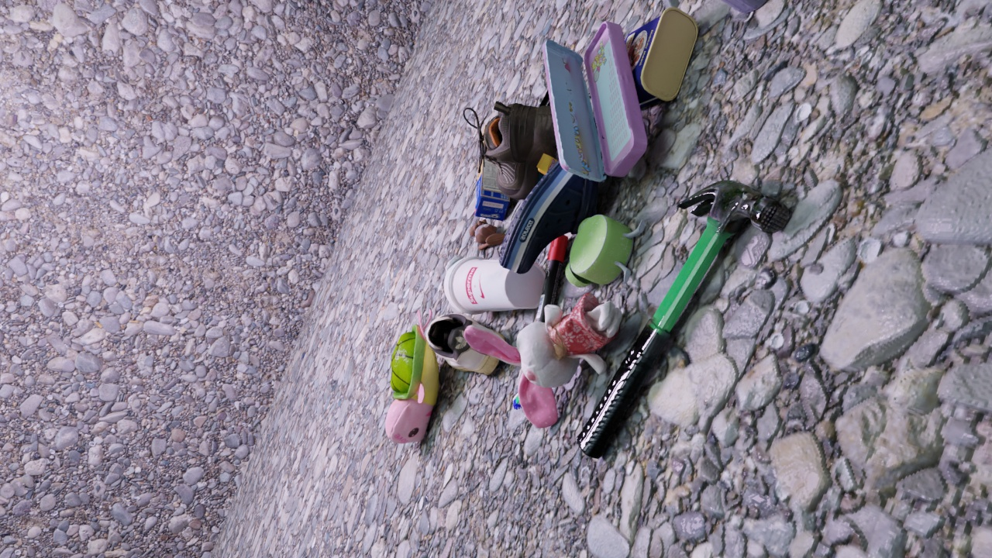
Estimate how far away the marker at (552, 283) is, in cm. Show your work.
Edges: (559, 236), (543, 320)
Actual size across the view ≈ 11.9 cm
Apparent size = √((559 - 543)² + (320 - 236)²) = 86 px
Focal length ≈ 710 px
Depth = focal length × actual size / apparent size = 710 × 11.9 / 86 = 98.2 cm
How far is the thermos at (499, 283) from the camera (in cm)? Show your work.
Edges: (443, 282), (541, 293)
Actual size across the view ≈ 15.3 cm
Apparent size = √((541 - 443)² + (293 - 282)²) = 99 px
Depth = focal length × actual size / apparent size = 710 × 15.3 / 99 = 109.7 cm
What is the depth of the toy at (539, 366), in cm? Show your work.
Edges: (517, 395), (622, 312)
Actual size across the view ≈ 15.6 cm
Apparent size = √((622 - 517)² + (395 - 312)²) = 134 px
Depth = focal length × actual size / apparent size = 710 × 15.6 / 134 = 82.7 cm
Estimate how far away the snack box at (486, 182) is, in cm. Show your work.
Edges: (482, 134), (479, 217)
Actual size across the view ≈ 15.3 cm
Apparent size = √((482 - 479)² + (217 - 134)²) = 83 px
Depth = focal length × actual size / apparent size = 710 × 15.3 / 83 = 130.9 cm
